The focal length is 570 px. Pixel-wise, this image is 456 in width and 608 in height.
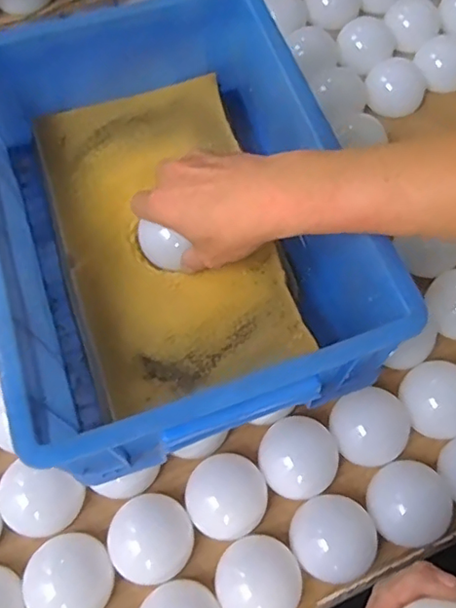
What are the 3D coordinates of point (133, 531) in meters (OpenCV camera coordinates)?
(-0.072, 0.176, 0.439)

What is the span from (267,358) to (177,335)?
0.073m

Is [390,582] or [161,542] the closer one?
[390,582]

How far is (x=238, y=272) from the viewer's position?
1.524ft

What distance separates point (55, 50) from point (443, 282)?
393 mm

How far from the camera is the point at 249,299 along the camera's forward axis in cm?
45.3

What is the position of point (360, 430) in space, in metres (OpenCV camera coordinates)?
(0.110, 0.104, 0.466)

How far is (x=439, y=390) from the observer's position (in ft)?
1.576

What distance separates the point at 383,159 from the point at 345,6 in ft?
1.456

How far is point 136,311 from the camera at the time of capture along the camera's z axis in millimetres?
449

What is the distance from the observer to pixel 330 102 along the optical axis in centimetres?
60.0

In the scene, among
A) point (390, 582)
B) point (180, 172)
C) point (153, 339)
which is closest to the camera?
point (390, 582)

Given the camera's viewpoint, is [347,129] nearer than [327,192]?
No

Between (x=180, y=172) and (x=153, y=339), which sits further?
(x=153, y=339)

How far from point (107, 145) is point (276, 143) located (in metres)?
0.151

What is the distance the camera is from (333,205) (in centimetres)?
33.9

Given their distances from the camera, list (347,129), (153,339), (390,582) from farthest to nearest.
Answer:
(347,129)
(153,339)
(390,582)

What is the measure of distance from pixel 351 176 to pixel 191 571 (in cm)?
32.4

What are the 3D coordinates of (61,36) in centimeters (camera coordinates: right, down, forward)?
(-13.5, -21.8, 46.5)

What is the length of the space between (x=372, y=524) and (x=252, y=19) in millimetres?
416

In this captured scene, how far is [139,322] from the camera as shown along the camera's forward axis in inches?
17.49

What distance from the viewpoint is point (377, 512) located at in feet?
1.461

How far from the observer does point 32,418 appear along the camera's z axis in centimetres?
33.2
